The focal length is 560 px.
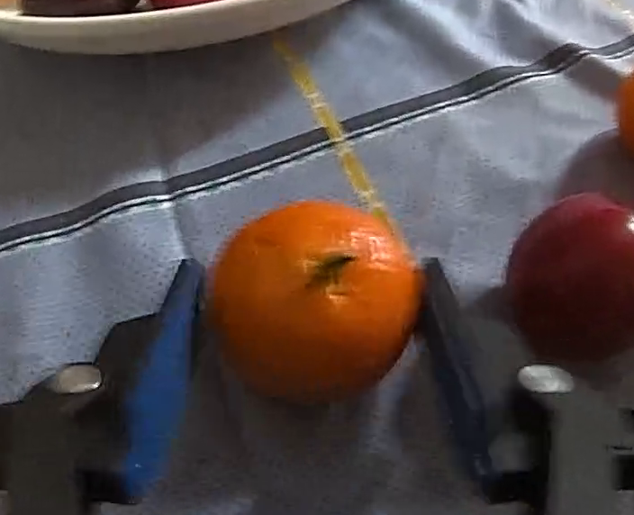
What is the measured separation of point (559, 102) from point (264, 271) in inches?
5.05

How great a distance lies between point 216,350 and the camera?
134mm

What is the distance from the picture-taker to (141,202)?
0.155m

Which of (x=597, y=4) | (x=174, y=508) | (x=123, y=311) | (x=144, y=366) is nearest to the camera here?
(x=144, y=366)

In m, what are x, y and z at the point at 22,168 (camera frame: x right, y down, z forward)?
(-0.096, -0.025, 0.161)

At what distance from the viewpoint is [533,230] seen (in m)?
0.121

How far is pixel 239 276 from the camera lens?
0.348 feet

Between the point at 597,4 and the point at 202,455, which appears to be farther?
the point at 597,4

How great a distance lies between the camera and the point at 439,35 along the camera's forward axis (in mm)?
187

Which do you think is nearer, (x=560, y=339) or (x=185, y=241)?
(x=560, y=339)

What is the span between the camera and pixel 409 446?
0.122 meters

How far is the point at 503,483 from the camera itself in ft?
0.231

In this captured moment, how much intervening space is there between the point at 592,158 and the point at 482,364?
0.107m

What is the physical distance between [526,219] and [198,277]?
0.302 feet

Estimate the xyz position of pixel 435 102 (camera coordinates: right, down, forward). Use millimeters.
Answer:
(39, -50, 173)

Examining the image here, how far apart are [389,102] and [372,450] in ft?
0.356

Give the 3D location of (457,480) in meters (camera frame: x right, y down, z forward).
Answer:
(0.031, 0.052, 0.117)

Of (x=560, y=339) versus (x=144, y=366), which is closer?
(x=144, y=366)

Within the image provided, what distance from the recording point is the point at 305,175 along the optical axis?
0.525ft

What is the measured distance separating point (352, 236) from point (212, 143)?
0.076 metres

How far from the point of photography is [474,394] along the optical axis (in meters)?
0.082

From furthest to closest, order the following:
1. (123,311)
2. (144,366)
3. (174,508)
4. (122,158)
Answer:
1. (122,158)
2. (123,311)
3. (174,508)
4. (144,366)

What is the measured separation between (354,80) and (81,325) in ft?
0.379
